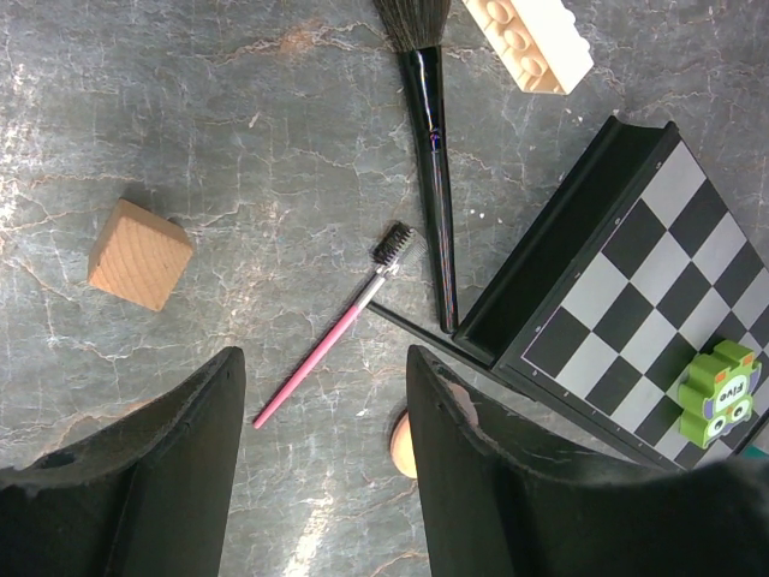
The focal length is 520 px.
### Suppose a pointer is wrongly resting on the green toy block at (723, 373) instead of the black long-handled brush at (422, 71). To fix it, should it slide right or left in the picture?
left

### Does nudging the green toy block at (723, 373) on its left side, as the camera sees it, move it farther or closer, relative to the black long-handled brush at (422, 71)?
farther

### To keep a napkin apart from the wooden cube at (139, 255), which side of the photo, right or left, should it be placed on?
right

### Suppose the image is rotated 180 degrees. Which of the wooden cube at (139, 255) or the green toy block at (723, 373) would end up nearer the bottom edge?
the wooden cube

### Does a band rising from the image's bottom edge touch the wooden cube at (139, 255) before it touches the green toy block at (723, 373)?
no

